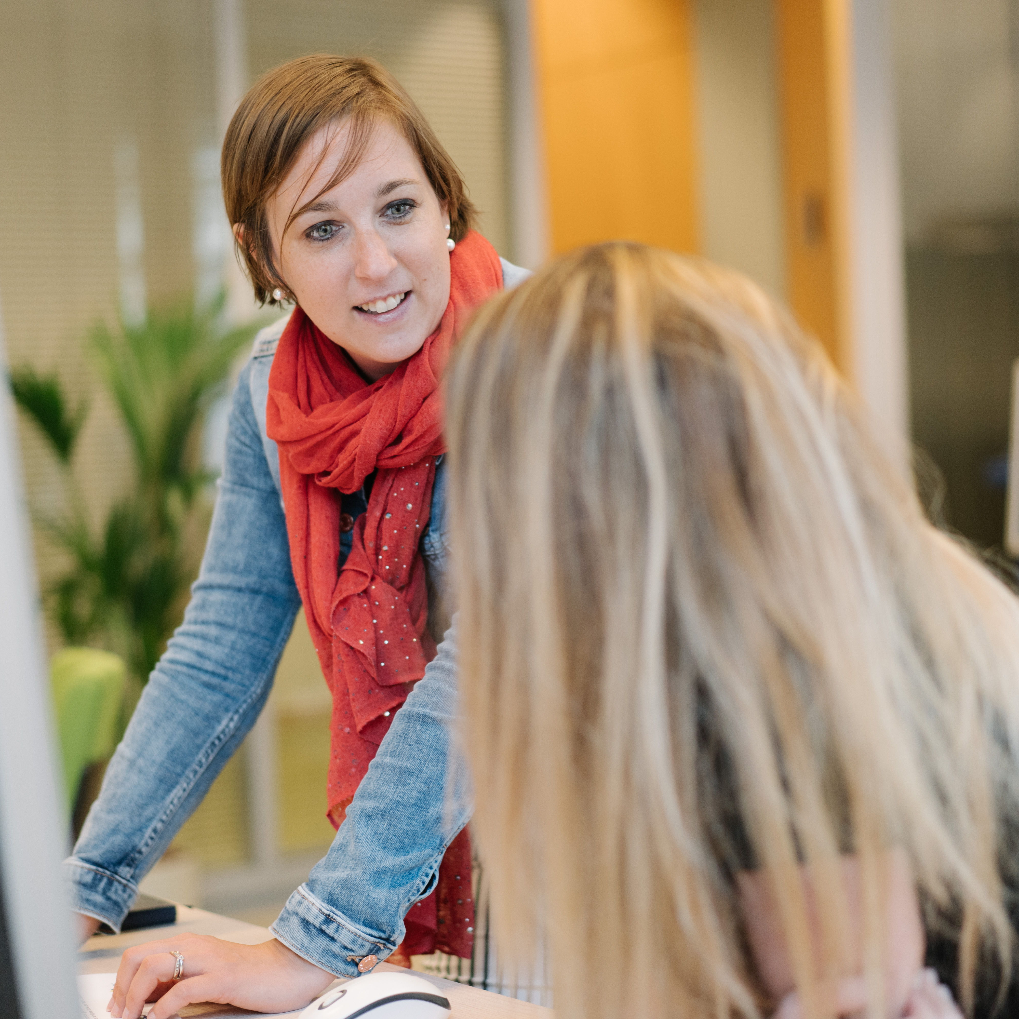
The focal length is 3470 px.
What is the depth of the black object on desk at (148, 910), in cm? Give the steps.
Opposite edges: (121, 923), (177, 914)
True size ≈ 4.2 cm
Size in the image = sqrt((177 - 121)^2 + (923 - 914)^2) = 57 px
Distance from the camera = focal length * true size / size in the image = 3470 * 4.2 / 57 = 255.7 cm
